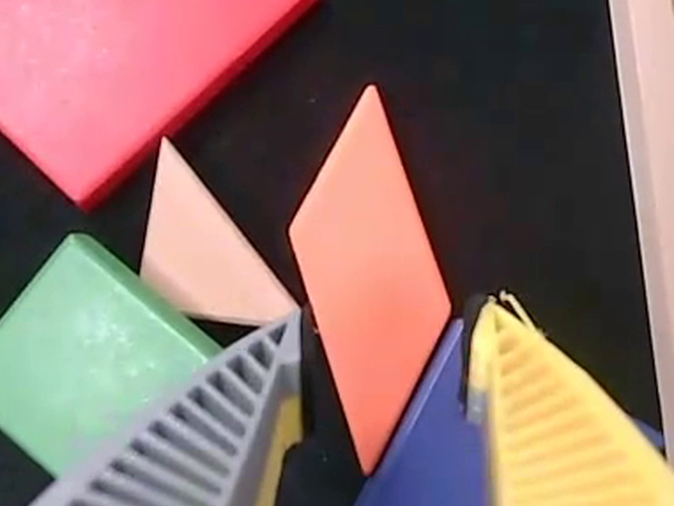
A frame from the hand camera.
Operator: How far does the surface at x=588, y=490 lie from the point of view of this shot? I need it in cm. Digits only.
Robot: 9.1
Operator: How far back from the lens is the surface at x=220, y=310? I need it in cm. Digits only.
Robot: 14.9
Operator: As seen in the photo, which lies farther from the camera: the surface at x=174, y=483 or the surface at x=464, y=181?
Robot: surface at x=464, y=181
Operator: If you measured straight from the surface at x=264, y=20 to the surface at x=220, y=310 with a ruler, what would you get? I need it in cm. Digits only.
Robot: 5.9
